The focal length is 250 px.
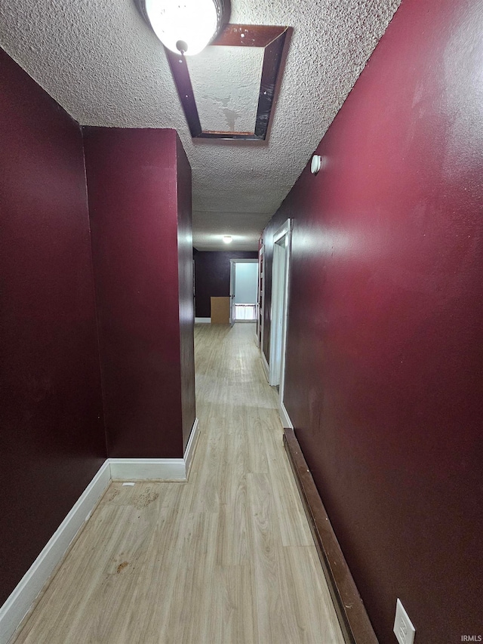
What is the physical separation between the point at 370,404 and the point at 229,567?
3.63 ft

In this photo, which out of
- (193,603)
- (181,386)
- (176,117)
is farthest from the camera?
(181,386)

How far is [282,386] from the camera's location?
263cm

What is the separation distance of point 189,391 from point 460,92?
2.12 m

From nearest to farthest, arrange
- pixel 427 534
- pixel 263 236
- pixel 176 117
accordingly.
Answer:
pixel 427 534 < pixel 176 117 < pixel 263 236

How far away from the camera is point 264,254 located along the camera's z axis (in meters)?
4.31

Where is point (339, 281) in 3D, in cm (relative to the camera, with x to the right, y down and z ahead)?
(49, -20, 124)

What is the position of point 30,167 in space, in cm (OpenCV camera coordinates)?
(-93, -68, 109)

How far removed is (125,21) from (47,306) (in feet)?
3.73

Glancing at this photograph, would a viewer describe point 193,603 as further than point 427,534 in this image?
Yes

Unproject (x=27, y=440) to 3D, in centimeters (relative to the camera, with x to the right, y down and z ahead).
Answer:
(-93, 51, 108)

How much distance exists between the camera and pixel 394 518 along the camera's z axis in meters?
0.79

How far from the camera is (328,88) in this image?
1.11 metres

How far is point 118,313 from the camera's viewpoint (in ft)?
5.32

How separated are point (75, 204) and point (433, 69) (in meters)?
1.62

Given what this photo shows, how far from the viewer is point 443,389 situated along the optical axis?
0.62 meters

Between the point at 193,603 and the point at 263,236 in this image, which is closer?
the point at 193,603

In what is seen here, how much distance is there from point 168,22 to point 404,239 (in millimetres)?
1015

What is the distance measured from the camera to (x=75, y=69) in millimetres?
1032

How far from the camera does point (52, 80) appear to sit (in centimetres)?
109

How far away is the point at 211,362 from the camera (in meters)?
4.51

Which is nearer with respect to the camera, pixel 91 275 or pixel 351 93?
pixel 351 93

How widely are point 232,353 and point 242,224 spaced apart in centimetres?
246
